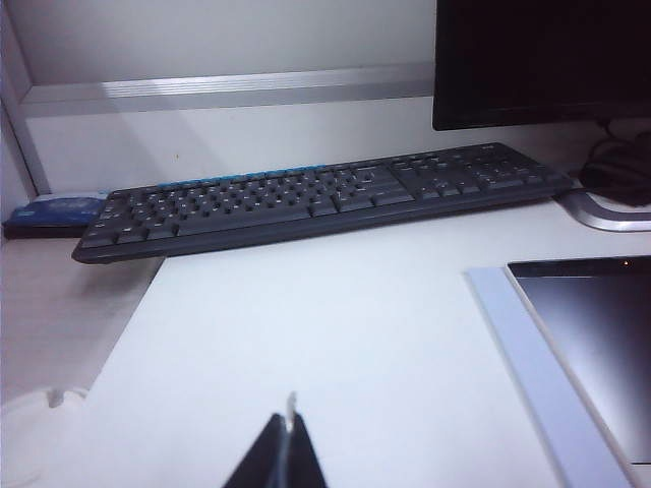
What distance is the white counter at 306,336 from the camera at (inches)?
The depth is 11.3 inches.

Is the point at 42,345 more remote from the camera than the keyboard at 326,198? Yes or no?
no

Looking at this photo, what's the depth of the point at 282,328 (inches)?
Close to 11.5 inches.

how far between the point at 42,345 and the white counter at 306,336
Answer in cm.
Just about 19.0 centimeters.

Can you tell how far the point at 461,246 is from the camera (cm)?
That's 37.2 centimeters.

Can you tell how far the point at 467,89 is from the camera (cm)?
About 37.5 centimeters.

